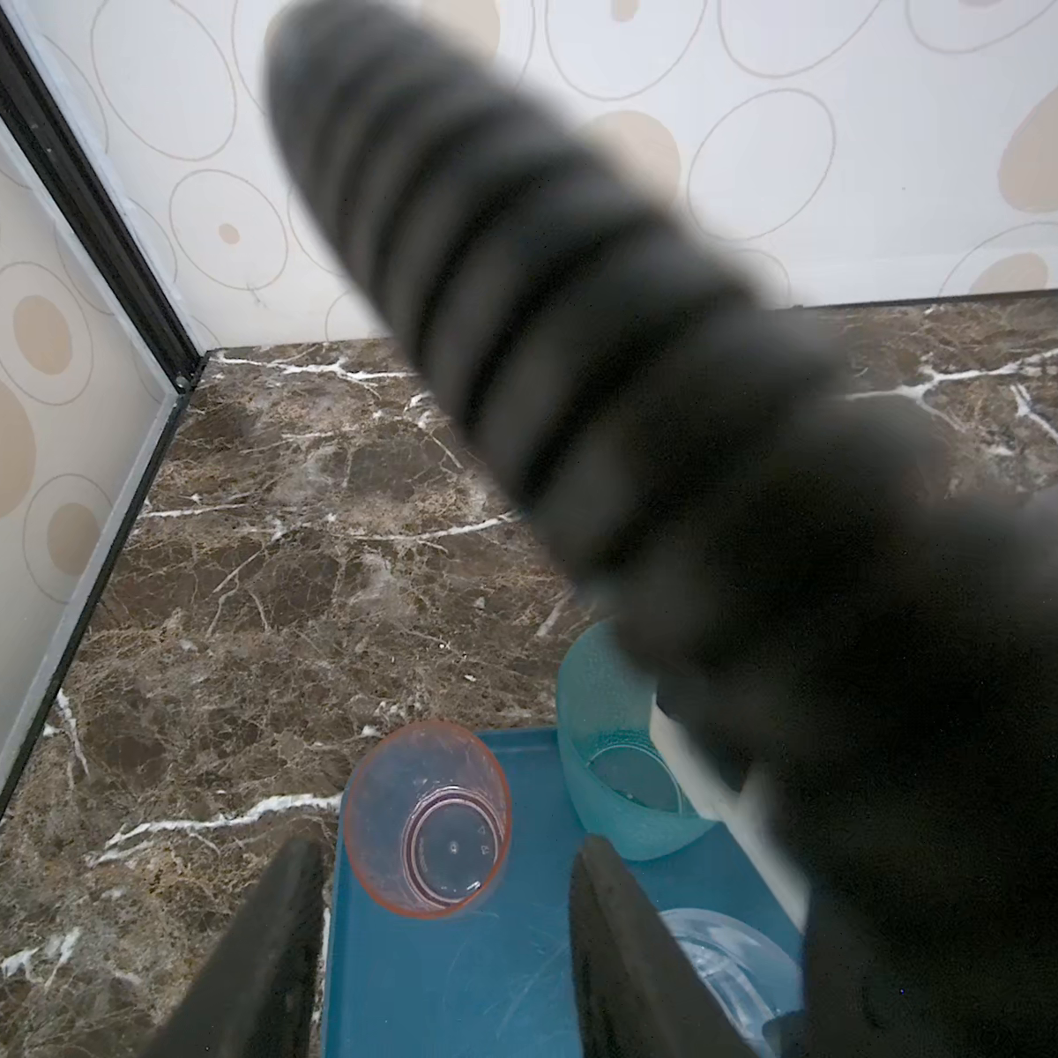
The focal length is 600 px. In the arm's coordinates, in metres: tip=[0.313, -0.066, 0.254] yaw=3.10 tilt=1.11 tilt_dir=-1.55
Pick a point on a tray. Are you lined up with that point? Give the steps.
Tray: at (429, 990)
Where the gripper would land if lowered vertically: (505, 961)
Offset right in the image ≈ -0.038 m
Offset up in the image ≈ -0.011 m
Image right, in the arm's axes = (cos(yaw), sin(yaw)) = (cos(3.10), sin(3.10)) = (-0.999, 0.042)
Image up, in the arm's axes = (-sin(yaw), cos(yaw)) = (-0.042, -0.999)
Move = offset right × image right + offset up × image up = -0.038 × (-0.999, 0.042) + (-0.011) × (-0.042, -0.999) = (0.038, 0.009) m
New position = tip + move = (0.313, -0.066) + (0.038, 0.009) = (0.351, -0.057) m
Distance to move = √(0.038² + 0.009²) = 0.039 m
Lined up (within 0.02 m)? 0.039 ≥ 0.02, so no
